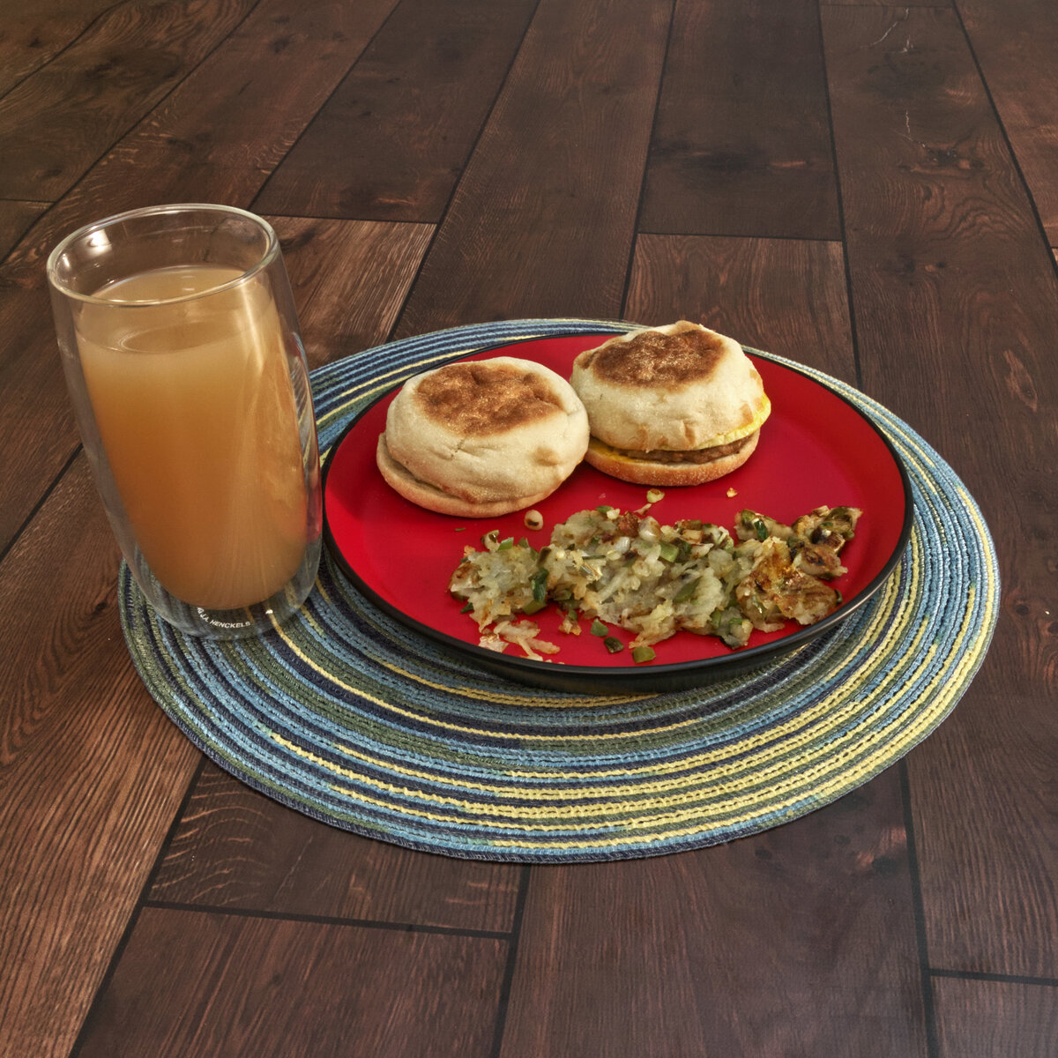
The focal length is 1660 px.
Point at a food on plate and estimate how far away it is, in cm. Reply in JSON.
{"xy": [658, 577], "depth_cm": 68.7}
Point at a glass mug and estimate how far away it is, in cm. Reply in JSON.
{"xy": [194, 411], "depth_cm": 63.0}
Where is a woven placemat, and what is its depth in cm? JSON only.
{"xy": [570, 751], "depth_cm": 65.1}
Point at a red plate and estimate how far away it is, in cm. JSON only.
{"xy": [768, 482], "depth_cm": 76.8}
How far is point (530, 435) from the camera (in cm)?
73.2
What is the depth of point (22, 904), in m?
0.611
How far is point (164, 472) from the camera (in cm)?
64.5
